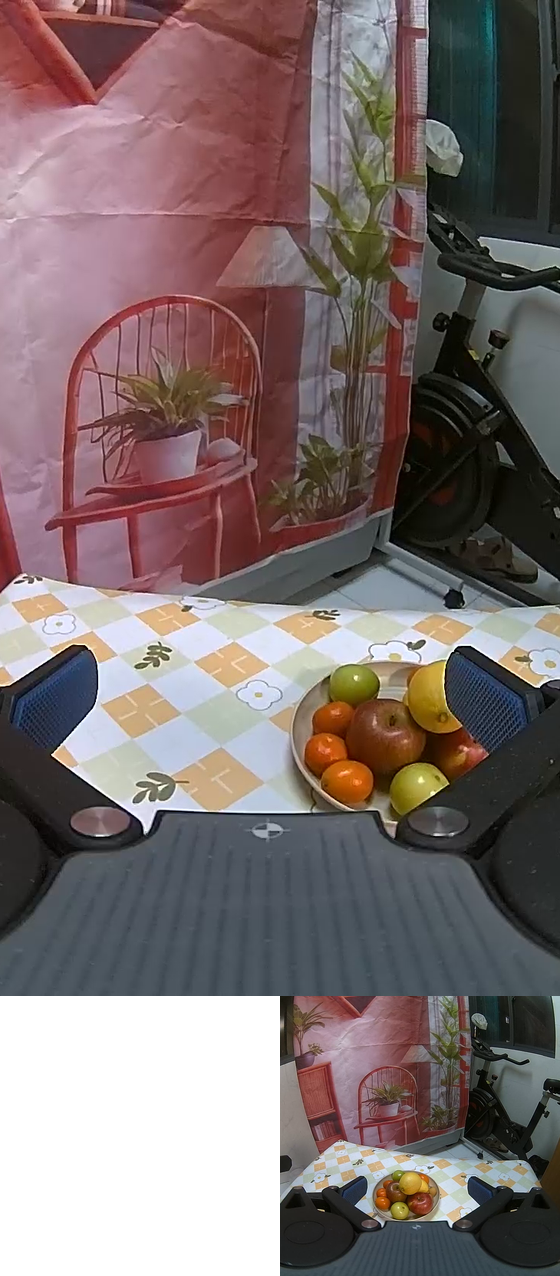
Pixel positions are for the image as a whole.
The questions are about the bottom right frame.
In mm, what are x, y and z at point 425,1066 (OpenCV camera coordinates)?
(39, -485, 1039)

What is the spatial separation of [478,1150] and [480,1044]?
971mm

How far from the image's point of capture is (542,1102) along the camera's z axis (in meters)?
0.85

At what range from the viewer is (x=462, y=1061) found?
1.17m

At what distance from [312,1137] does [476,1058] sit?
1590mm

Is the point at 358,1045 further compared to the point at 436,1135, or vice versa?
the point at 436,1135

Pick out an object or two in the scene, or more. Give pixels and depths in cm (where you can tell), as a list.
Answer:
- exercise bike [521,1134]: 106.7 cm
- pink printed backdrop [383,1071]: 91.6 cm
- yellow lemon [410,1182]: 38.7 cm
- chequered tablecloth [348,1166]: 58.8 cm
- beige bowl [436,1198]

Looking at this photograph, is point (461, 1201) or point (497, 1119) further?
point (497, 1119)

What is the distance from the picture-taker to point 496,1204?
2.72 inches

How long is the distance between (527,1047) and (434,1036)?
0.93 metres

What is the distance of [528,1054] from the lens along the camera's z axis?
1.02 metres

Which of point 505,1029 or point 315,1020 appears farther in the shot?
point 505,1029

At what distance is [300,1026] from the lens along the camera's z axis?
1.733ft

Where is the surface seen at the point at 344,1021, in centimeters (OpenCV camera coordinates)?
(-41.5, -64.8, 65.4)

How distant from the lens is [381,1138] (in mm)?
1113

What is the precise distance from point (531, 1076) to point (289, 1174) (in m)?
2.33

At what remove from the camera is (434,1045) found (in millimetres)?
995

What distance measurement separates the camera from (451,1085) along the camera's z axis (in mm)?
1221
